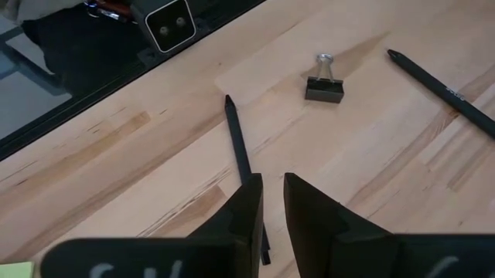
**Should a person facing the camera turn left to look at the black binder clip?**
yes

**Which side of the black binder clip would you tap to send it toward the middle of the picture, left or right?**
right

